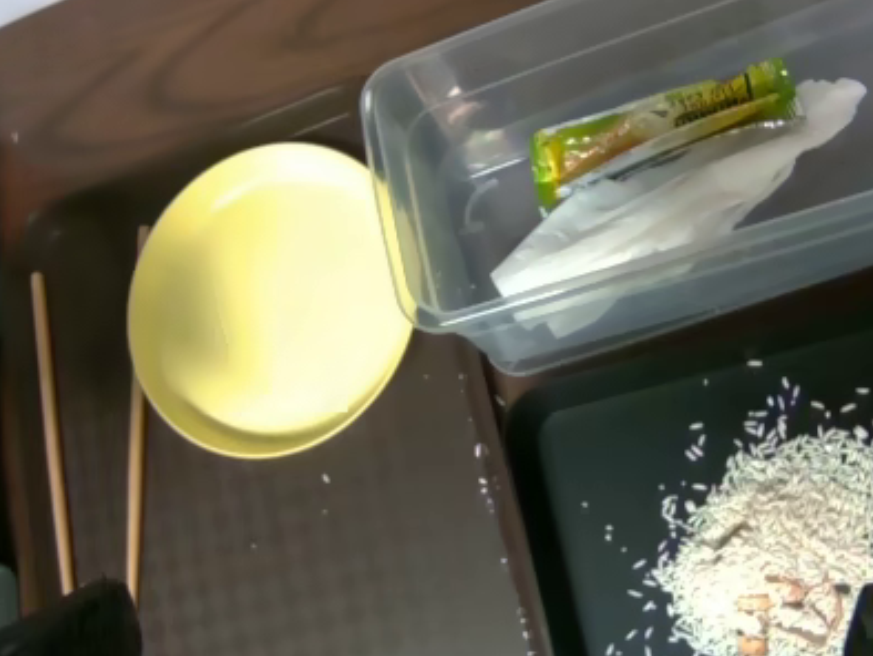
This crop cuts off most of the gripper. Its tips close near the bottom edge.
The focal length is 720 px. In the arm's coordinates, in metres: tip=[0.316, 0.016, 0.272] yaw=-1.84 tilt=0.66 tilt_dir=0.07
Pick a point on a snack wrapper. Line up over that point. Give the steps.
Snack wrapper: pixel (670, 120)
Spot straight below the gripper: (623, 554)
Gap right in the picture: about 0.031 m
Gap up in the picture: about 0.215 m
Picture right, in the arm's axes = (cos(yaw), sin(yaw)) = (cos(-1.84), sin(-1.84)) = (-0.266, -0.964)
Picture up, in the arm's axes = (-sin(yaw), cos(yaw)) = (0.964, -0.266)
Move = gap right * picture right + gap up * picture up = 0.031 * (-0.266, -0.964) + 0.215 * (0.964, -0.266) = (0.199, -0.087) m
New position = tip + move = (0.316, 0.016) + (0.199, -0.087) = (0.515, -0.071) m
Length of the move = sqrt(0.199^2 + (-0.087)^2) = 0.217 m
Lined up before the move (within 0.02 m)? 0.217 >= 0.02, so no
